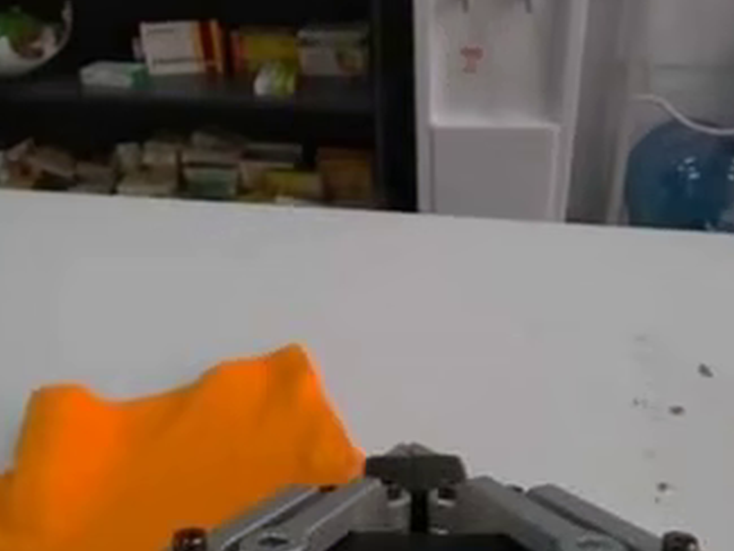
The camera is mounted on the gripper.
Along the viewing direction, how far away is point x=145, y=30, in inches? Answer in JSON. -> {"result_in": 65.4}
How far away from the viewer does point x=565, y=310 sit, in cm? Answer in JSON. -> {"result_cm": 38.8}
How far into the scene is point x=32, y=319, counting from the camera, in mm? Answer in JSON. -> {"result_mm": 410}
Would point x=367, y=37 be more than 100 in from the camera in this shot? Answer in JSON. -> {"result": false}
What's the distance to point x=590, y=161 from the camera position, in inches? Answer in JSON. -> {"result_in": 67.5}
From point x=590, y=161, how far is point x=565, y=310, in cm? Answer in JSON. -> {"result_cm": 141.7}
